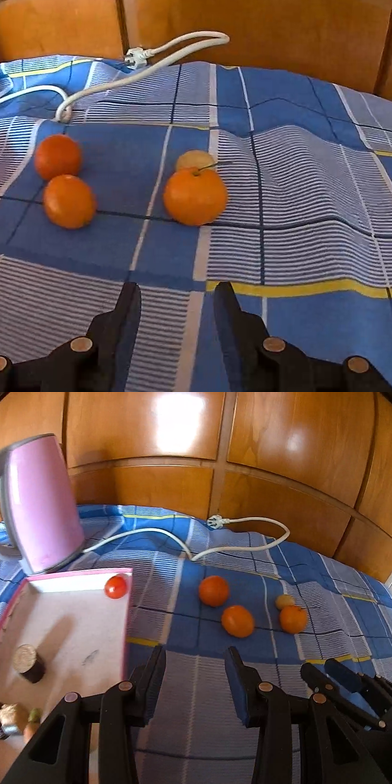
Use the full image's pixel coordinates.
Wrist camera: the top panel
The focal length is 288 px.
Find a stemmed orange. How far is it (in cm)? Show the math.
Location: (195, 195)
Opposite edges: (162, 196), (228, 196)
Size in the image = 228 - 162 = 66 px
Actual size ~ 4.2 cm
Depth = focal length * actual size / size in the image = 288 * 4.2 / 66 = 18.3 cm
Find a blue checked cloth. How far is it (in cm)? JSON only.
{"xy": [323, 186], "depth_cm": 20.3}
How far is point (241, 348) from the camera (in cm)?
7.9
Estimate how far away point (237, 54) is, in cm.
35.2
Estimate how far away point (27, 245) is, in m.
0.18
